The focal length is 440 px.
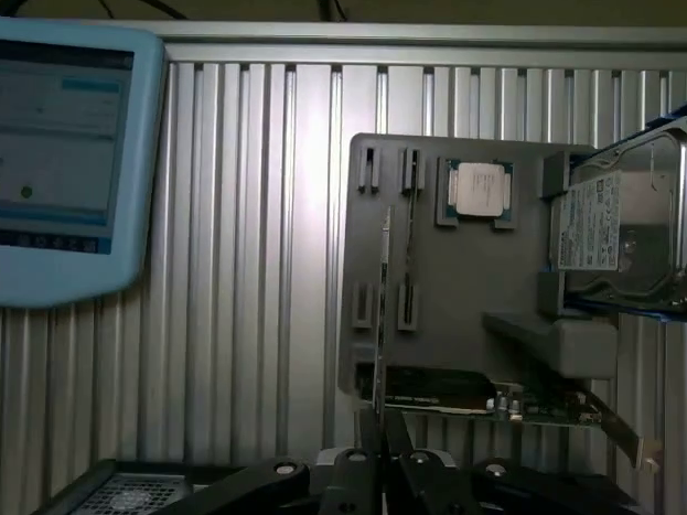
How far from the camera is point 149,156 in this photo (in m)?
0.344

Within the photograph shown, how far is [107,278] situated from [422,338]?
0.254 metres

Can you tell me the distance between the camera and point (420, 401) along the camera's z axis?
0.936 feet

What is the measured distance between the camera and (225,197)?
0.372 meters

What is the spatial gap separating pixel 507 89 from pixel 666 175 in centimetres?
18.0

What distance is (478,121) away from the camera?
0.372m

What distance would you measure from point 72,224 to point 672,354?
1.659ft

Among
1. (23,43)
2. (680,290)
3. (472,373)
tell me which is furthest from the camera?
(23,43)

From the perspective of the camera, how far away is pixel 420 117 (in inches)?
14.62

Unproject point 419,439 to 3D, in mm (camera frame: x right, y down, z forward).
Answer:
(64, 154, 365)

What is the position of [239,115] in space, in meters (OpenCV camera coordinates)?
(-0.090, -0.123, 0.377)

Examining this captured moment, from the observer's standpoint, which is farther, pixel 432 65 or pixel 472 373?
pixel 432 65

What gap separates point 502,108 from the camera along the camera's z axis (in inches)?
14.59

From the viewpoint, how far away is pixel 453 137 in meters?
0.371

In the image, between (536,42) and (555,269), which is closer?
(555,269)

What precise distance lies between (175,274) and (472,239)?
0.252 meters

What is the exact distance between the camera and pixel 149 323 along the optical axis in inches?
14.58

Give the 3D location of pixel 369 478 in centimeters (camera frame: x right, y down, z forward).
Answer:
(0.6, 5.1, 9.9)

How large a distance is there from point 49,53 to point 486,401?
427 mm

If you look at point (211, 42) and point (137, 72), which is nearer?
point (137, 72)

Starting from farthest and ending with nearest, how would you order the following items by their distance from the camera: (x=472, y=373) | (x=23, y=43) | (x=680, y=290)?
1. (x=23, y=43)
2. (x=472, y=373)
3. (x=680, y=290)

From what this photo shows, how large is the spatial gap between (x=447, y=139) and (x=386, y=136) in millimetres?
51

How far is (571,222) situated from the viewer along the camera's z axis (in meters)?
0.317
